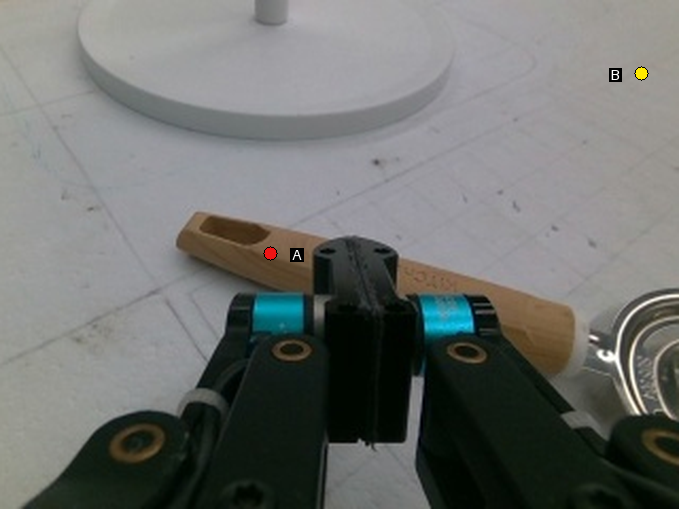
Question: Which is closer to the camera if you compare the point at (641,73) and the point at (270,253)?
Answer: the point at (270,253)

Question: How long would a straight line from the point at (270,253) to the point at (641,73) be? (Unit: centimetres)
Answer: 28.2 centimeters

